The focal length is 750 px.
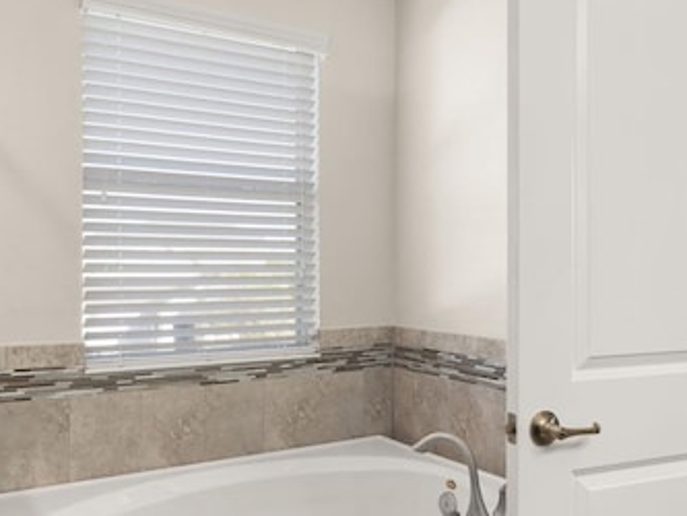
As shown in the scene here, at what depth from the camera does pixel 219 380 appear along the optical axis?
9.17ft

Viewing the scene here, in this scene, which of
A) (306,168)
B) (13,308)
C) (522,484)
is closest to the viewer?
(522,484)

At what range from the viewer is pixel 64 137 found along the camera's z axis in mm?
2555

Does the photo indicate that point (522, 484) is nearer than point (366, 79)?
Yes

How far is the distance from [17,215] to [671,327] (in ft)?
6.57

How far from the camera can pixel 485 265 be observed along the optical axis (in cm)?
280

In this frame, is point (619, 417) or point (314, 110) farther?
point (314, 110)

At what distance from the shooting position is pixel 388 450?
9.75 feet

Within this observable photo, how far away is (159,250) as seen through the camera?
8.93 ft

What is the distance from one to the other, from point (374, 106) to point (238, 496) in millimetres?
1694

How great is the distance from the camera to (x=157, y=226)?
8.91 ft

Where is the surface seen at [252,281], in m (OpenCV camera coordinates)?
(-0.36, 0.09, 2.93)

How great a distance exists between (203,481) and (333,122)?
1.51 metres

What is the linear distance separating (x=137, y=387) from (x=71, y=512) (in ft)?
1.62

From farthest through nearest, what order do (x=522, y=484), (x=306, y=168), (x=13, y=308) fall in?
(x=306, y=168) → (x=13, y=308) → (x=522, y=484)

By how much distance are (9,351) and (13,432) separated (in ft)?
0.86

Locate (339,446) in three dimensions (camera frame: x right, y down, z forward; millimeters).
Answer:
(-17, 773, 3030)

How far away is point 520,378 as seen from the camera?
1497mm

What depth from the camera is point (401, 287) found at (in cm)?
324

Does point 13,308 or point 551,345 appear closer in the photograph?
point 551,345

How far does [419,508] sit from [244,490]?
63cm

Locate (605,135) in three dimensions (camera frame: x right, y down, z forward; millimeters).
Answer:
(553, -258, 1585)

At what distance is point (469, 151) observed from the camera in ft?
9.48
